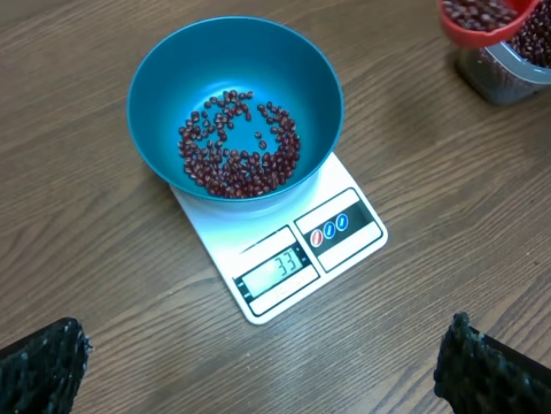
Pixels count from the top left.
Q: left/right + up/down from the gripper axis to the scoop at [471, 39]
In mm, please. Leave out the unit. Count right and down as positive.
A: +152, -63
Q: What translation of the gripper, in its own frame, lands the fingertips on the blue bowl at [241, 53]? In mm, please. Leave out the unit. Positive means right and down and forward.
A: -24, -49, +297
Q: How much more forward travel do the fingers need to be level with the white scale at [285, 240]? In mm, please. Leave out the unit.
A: 218
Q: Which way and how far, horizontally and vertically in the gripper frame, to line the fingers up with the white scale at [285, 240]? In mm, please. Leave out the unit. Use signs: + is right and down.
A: +16, +103
